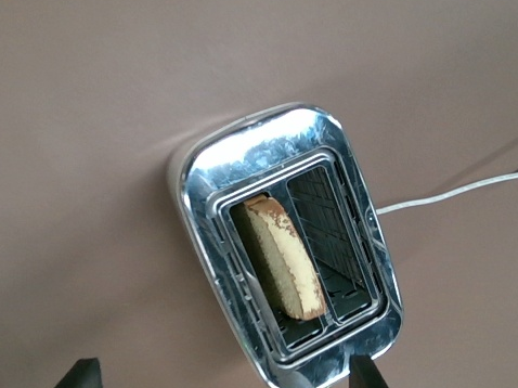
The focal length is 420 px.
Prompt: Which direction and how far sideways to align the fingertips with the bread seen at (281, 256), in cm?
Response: Right 3.2 cm.

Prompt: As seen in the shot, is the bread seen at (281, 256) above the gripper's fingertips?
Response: Yes.

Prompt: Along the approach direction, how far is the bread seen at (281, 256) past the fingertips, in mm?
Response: 152 mm.

